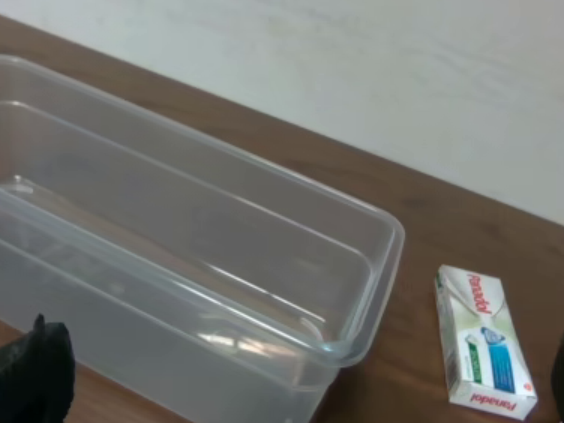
The camera sees the point at (440, 18) at a depth of 50 cm.
From where the picture was taken, the point at (110, 416) is about 26 cm away.
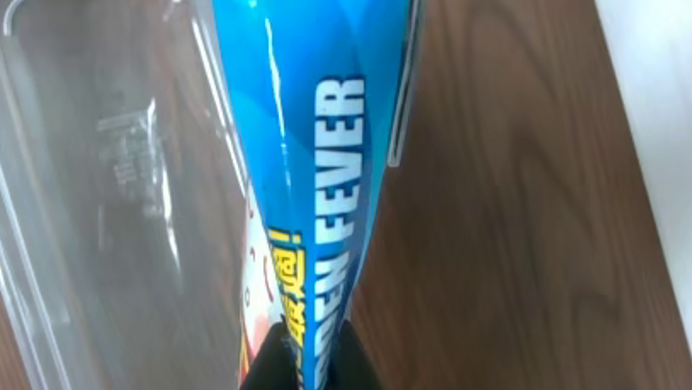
The camera sees the point at (12, 157) at a depth of 30 cm.
From where the picture was taken, the point at (414, 125) is about 38 cm away.
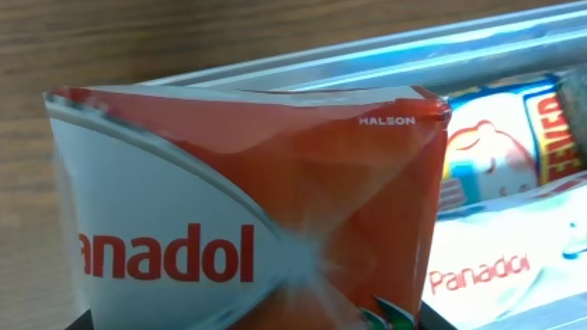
The camera sees the point at (187, 173) at a depth of 7 cm.
From where the picture was taken, the point at (382, 45) is about 26 cm away.
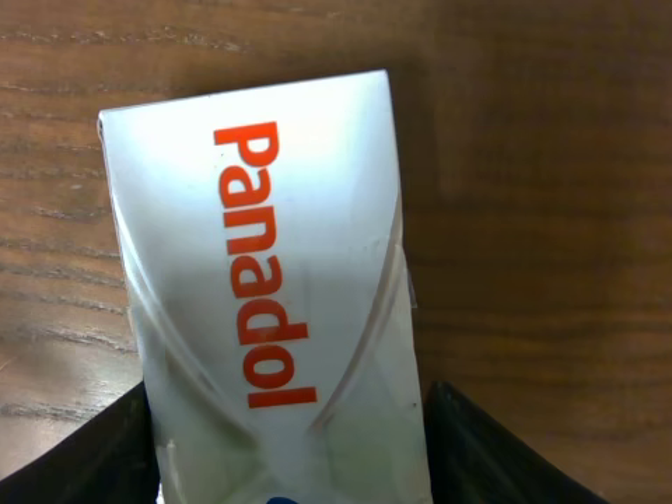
The camera sees the point at (161, 170) at a depth of 7 cm.
From where the picture was taken, the point at (258, 32) is about 10 cm away.
